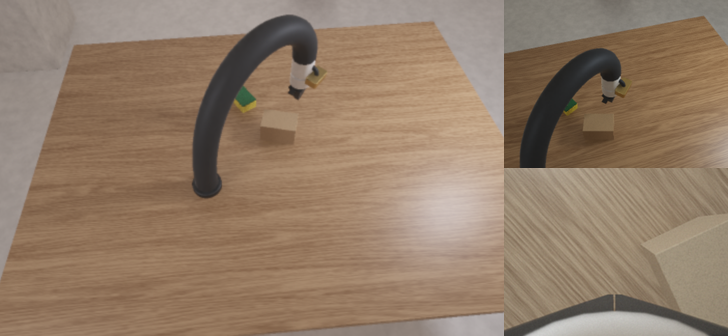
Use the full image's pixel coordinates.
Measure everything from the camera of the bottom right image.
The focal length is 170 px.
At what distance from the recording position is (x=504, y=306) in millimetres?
213

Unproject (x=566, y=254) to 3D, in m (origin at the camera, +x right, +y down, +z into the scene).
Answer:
(-0.059, 0.002, 0.203)

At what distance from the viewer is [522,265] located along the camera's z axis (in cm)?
20.5

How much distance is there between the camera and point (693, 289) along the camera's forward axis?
135mm

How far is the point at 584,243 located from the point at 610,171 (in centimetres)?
8.8

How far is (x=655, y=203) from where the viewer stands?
0.20 metres

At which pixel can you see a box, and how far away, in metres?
(721, 279), 0.134 metres

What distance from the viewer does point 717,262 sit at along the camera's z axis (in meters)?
0.13

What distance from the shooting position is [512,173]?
18.8 cm

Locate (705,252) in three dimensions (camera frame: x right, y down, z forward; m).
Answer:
(0.067, 0.000, 0.131)

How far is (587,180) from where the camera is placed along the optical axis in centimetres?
19.1

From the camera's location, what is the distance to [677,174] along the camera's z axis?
19.1 cm
